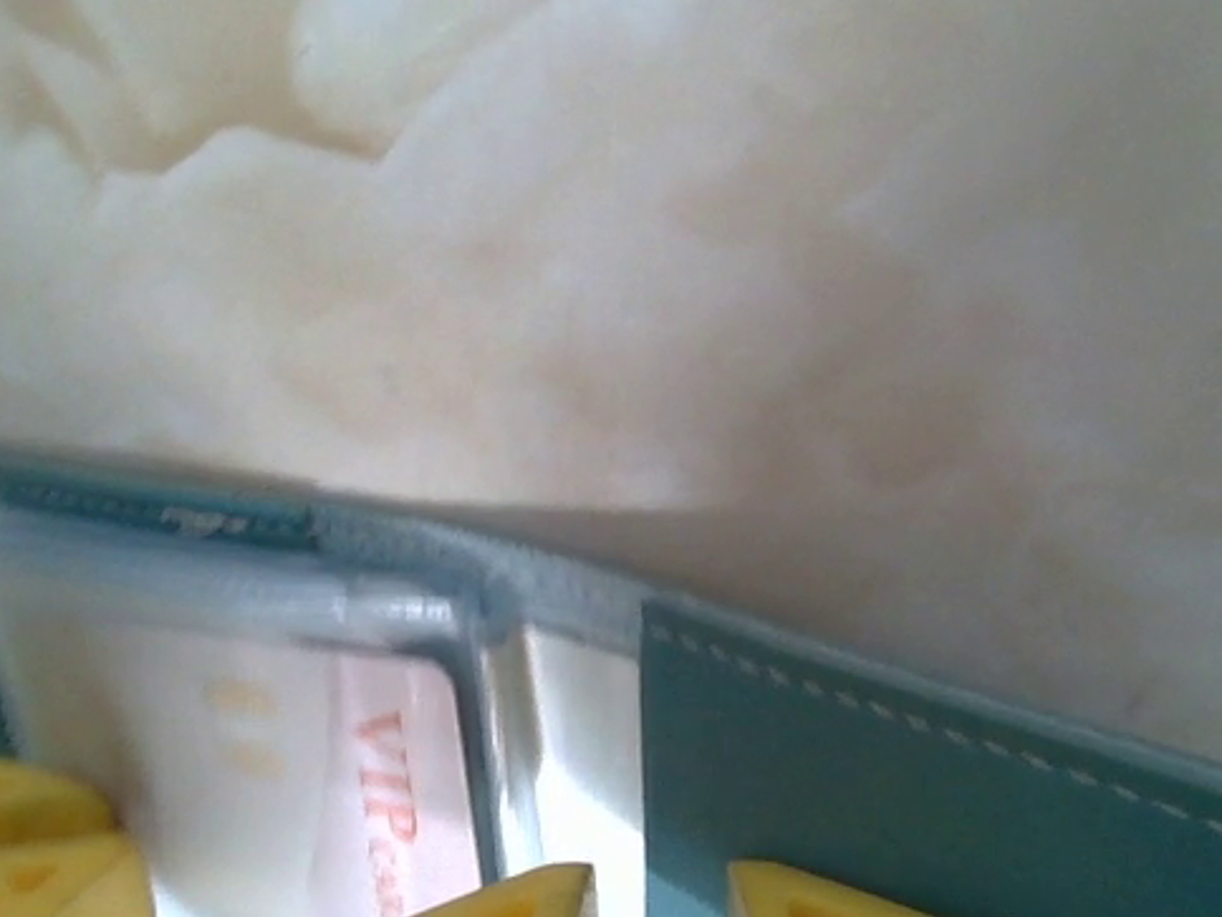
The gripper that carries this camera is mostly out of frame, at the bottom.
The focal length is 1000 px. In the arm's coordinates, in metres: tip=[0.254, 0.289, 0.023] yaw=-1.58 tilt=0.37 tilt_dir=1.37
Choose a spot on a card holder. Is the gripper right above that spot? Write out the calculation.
Card holder: pixel (1220, 890)
Spot straight below the gripper: (679, 878)
Gap right in the picture ≈ 0.044 m
Gap up in the picture ≈ 0.015 m
Picture right, in the arm's axes = (cos(yaw), sin(yaw)) = (cos(-1.58), sin(-1.58)) = (-0.009, -1.000)
Picture up, in the arm's axes = (-sin(yaw), cos(yaw)) = (1.000, -0.009)
Move = gap right * picture right + gap up * picture up = 0.044 * (-0.009, -1.000) + 0.015 * (1.000, -0.009) = (0.015, -0.044) m
Target = tip + move = (0.254, 0.289) + (0.015, -0.044) = (0.269, 0.245) m
Length of the move = sqrt(0.015^2 + (-0.044)^2) = 0.046 m
Lined up (within 0.02 m)? 0.046 >= 0.02, so no
